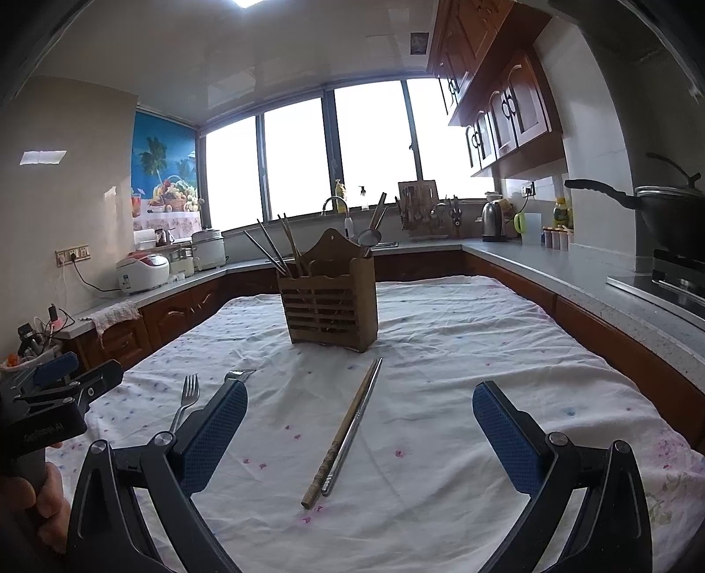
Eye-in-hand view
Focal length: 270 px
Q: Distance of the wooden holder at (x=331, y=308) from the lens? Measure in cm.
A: 41.1 cm
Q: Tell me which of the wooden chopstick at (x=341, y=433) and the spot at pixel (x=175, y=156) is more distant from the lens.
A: the spot at pixel (x=175, y=156)
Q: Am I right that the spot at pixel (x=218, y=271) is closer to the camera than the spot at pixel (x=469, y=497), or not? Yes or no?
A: no
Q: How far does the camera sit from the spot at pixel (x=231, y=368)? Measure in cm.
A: 38.3 cm
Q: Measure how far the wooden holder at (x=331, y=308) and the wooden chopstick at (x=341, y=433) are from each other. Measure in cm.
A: 21.4 cm
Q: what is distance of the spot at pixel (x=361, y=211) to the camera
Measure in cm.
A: 198.3 cm
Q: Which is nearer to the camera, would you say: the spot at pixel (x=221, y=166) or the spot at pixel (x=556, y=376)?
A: the spot at pixel (x=556, y=376)
